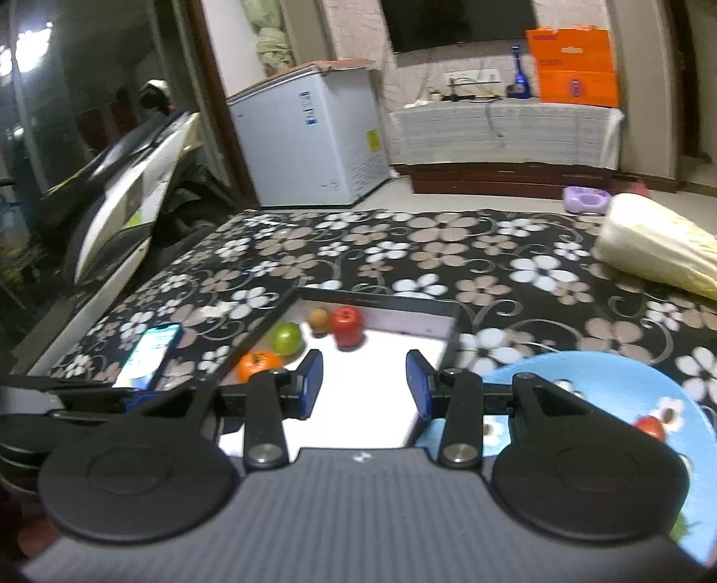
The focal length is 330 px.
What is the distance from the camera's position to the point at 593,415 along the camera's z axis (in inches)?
2.33

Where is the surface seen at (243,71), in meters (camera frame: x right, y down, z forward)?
(-0.885, -1.500, 2.001)

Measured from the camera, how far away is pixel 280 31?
77.19 inches

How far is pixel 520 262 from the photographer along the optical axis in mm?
362

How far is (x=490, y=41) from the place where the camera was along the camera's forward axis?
1496 millimetres

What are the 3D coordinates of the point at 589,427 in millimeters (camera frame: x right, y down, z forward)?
(49, 33, 55)

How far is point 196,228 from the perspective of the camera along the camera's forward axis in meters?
1.252

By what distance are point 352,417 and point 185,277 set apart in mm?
451

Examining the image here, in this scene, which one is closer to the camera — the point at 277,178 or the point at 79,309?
the point at 79,309

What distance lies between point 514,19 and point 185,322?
6.779ft

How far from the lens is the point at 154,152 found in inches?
37.72

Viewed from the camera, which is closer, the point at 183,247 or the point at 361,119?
the point at 183,247

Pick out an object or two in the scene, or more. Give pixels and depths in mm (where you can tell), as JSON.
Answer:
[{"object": "blue plate", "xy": [582, 372], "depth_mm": 191}, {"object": "small red fruit", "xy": [650, 427]}, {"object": "white freezer", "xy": [313, 139], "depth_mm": 1787}]

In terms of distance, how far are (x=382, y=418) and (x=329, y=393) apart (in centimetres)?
5.3

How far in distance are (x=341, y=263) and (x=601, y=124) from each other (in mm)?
1493

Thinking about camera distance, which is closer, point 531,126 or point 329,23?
point 531,126

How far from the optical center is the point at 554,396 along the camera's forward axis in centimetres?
7.6

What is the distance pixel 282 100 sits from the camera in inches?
67.93
